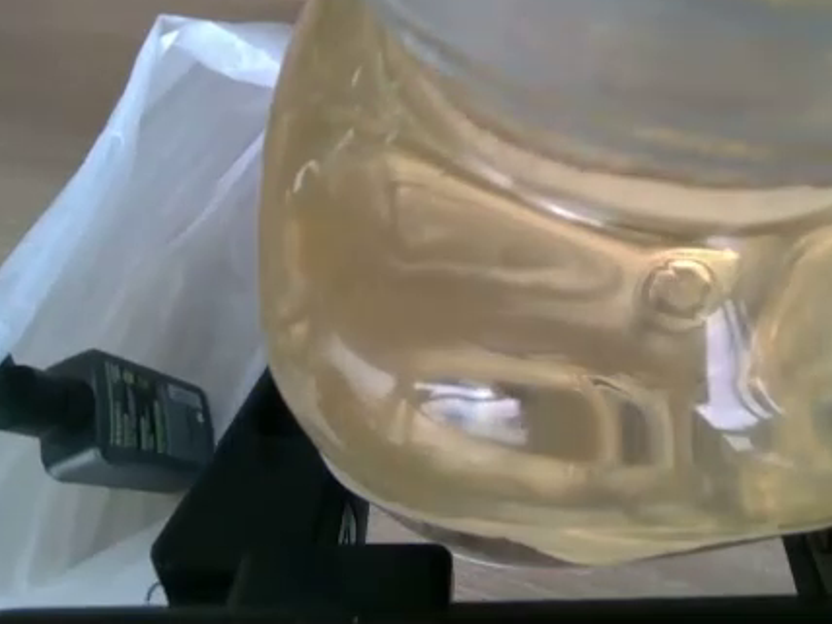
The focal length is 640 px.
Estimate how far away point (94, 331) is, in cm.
41.4
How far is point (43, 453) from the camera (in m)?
0.329
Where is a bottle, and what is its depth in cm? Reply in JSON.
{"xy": [119, 422], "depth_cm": 34.4}
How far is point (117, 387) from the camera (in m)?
0.353
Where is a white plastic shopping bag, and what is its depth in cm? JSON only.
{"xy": [123, 280], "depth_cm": 41.9}
